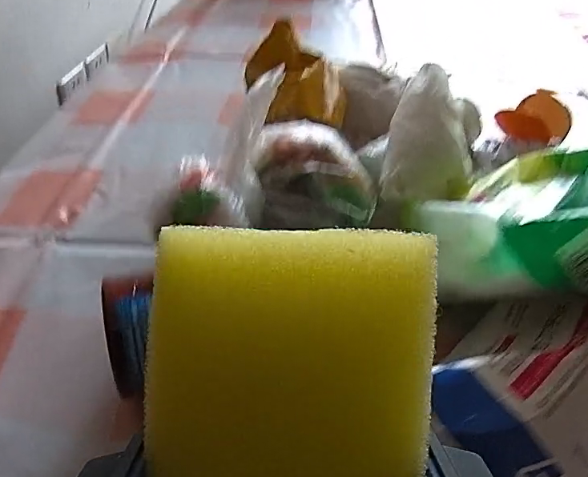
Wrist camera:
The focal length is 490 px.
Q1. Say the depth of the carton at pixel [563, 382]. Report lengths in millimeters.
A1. about 123 millimeters

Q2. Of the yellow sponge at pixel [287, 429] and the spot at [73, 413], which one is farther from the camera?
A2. the spot at [73, 413]

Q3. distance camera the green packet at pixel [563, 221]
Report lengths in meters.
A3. about 0.134 meters

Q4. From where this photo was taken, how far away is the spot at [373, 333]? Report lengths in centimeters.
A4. about 8.6 centimeters

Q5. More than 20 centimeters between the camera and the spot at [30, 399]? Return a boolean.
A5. false

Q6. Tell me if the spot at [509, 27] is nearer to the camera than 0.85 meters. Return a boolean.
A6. true

